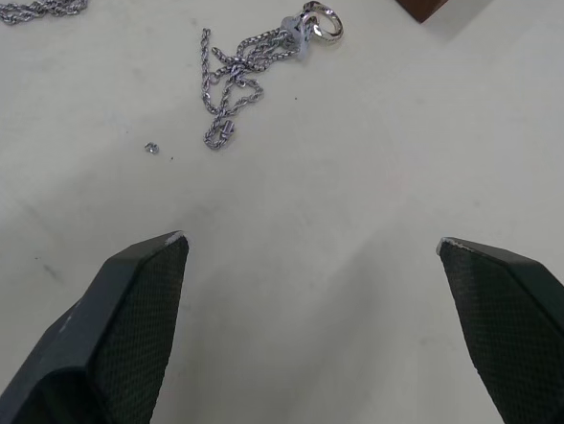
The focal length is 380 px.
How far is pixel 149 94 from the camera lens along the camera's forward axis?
0.132m

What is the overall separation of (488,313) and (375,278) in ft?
0.180

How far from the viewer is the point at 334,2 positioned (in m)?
0.165

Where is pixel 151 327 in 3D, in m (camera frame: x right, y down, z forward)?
(-0.026, 0.023, 0.075)

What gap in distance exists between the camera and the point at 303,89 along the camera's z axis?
14.8cm

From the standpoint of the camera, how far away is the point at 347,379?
0.392 feet

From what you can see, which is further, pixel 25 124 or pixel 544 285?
pixel 25 124

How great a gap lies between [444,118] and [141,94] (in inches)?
4.88

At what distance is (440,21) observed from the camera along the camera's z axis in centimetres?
17.9

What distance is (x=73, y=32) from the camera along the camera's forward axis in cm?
13.2

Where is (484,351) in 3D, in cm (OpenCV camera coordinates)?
(4.4, 3.1, 8.0)

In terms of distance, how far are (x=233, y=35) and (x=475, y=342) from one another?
0.439ft

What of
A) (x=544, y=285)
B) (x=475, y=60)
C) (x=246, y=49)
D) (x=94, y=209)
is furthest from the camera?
(x=475, y=60)

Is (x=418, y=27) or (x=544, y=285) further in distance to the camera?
(x=418, y=27)

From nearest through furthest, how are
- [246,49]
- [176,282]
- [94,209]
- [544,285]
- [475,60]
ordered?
1. [544,285]
2. [176,282]
3. [94,209]
4. [246,49]
5. [475,60]

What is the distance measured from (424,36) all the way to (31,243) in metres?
0.178

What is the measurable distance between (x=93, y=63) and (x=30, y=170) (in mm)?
43

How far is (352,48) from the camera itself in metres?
0.161

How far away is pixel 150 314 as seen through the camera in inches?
2.94

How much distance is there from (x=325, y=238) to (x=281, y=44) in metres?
0.081

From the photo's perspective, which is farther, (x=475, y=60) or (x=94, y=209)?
(x=475, y=60)

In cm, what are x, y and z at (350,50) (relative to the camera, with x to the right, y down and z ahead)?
(2.9, -6.9, 16.0)

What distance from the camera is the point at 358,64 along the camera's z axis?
15.9 centimetres
